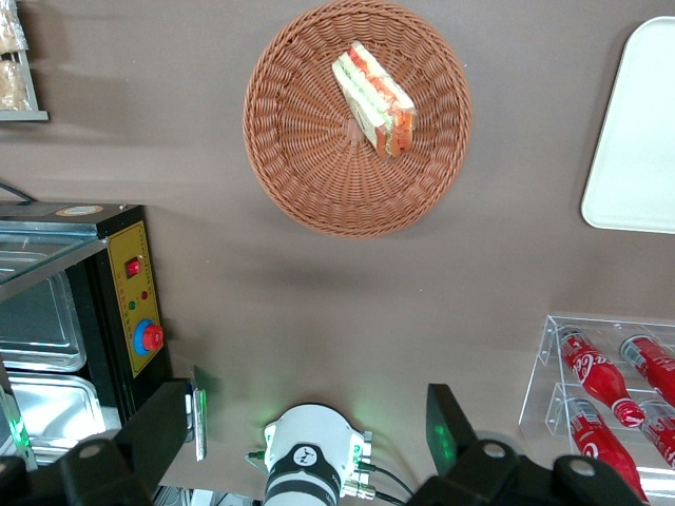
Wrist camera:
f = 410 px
**What's the distance between point column 99, row 484 and the basket @ column 306, row 127, in centimetres?**
About 53.8 centimetres.

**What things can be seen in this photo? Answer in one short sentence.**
There is a sandwich in a wicker basket, a white tray, red bottles in a clear rack, a small oven with metal trays, wrapped items on a rack, and parts of a robot.

**Does the basket @ column 306, row 127 fall at a range of less than 36 centimetres from the camera? True or false?**
false

**How far does the tray @ column 636, row 138 lie from the point of view of this shot, in centimetres?**
54.7 centimetres.

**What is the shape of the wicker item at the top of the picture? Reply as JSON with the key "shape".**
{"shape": "round"}

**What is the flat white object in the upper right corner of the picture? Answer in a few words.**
A white tray

